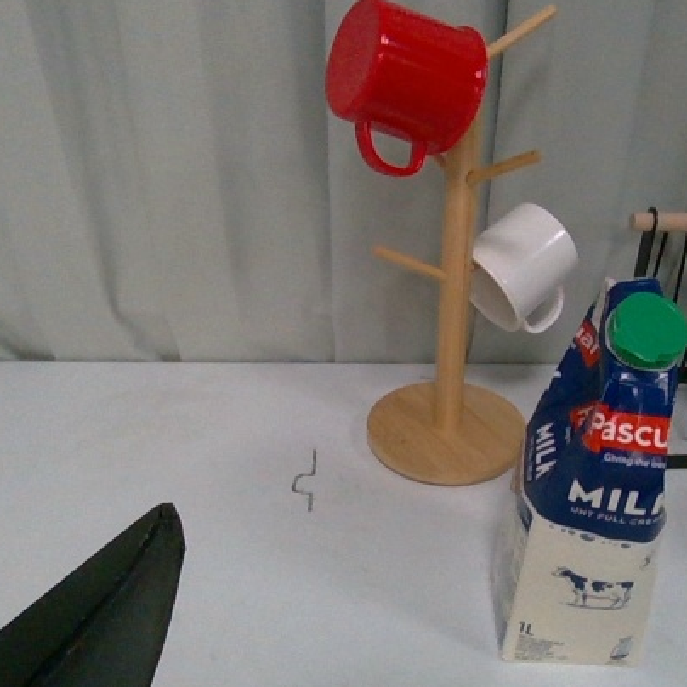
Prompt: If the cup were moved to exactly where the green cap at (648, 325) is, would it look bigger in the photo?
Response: Yes

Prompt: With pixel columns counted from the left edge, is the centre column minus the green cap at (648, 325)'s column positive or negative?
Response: Negative

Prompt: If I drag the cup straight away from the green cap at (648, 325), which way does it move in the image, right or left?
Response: Left

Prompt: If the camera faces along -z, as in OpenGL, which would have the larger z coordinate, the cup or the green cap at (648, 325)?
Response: The green cap

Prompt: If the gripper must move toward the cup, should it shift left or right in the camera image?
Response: Right

